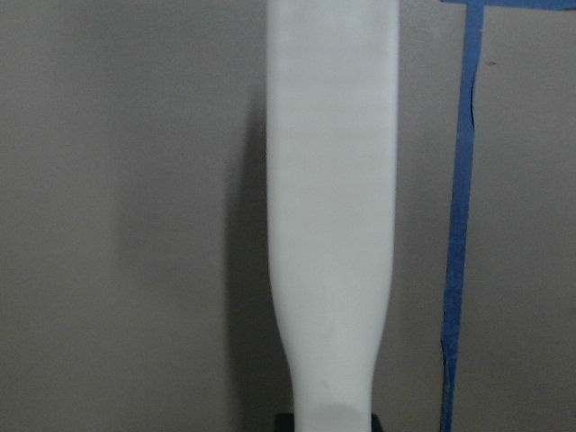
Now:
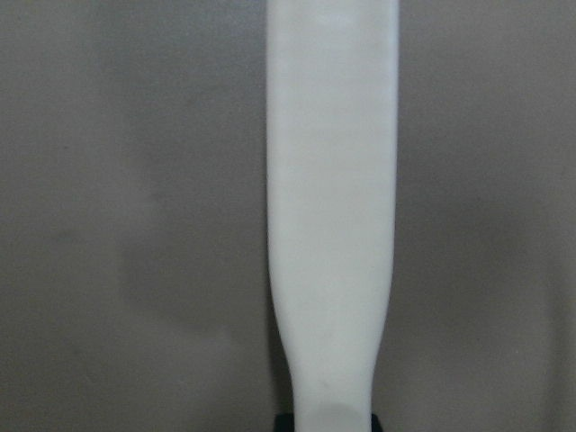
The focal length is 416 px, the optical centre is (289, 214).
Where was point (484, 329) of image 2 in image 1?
out of view
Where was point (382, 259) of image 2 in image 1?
moved
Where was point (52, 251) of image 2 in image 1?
[561, 322]
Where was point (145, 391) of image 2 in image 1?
out of view
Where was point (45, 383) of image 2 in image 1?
out of view
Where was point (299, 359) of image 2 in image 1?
moved
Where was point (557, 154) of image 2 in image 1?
out of view
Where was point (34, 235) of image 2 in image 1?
[547, 307]
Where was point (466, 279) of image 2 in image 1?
out of view
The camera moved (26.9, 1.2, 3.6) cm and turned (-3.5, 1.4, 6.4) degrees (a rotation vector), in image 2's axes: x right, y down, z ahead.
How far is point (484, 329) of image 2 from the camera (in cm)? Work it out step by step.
Same point in image 1: out of view, so can't triangulate
Depth ≈ 20.7 cm
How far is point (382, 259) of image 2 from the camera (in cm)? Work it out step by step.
Same point in image 1: it moved, so can't triangulate
Depth ≈ 12.4 cm
